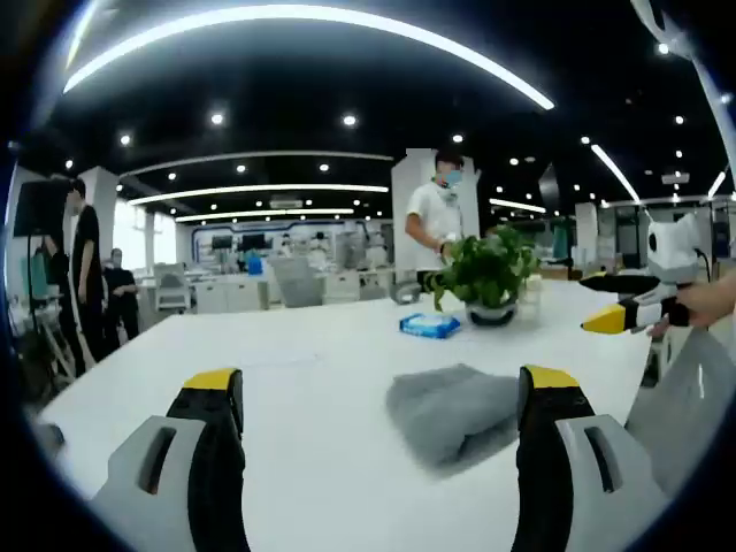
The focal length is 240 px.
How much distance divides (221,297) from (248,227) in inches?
101.10

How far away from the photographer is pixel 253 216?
5.282 metres

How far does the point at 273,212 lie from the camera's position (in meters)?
5.301

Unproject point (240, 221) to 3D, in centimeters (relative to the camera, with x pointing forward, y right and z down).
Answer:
(529.1, -335.1, -113.5)

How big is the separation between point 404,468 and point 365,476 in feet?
0.160

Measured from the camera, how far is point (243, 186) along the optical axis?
463.4cm

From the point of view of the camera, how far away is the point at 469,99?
2638 mm

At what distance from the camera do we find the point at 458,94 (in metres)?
2.572

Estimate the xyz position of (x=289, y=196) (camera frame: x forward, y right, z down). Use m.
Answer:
(5.285, -2.044, -1.665)

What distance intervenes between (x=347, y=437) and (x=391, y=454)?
85mm

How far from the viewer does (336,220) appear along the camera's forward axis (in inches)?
221.62

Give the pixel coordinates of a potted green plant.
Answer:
(489,276)

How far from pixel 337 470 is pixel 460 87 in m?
3.597

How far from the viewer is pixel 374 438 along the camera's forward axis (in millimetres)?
290

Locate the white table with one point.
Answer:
[300, 345]

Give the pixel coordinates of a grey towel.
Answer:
(451, 411)

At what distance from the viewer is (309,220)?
5.548 m

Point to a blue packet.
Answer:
[429,327]
